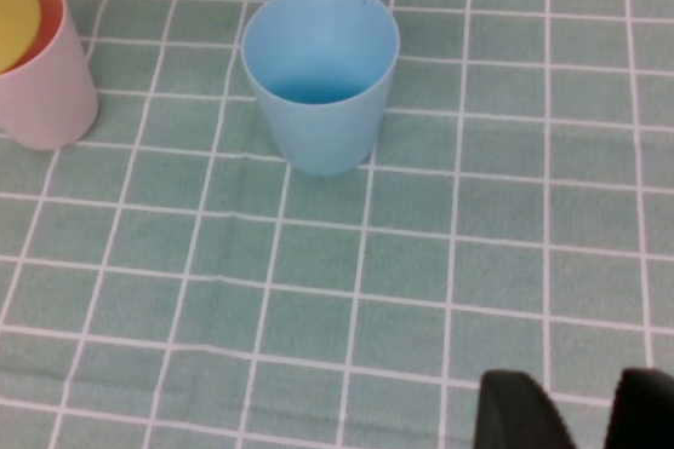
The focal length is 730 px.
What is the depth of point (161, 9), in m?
0.49
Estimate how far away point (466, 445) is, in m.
0.36
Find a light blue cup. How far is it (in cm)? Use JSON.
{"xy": [323, 41], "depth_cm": 40.4}
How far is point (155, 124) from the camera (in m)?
0.45
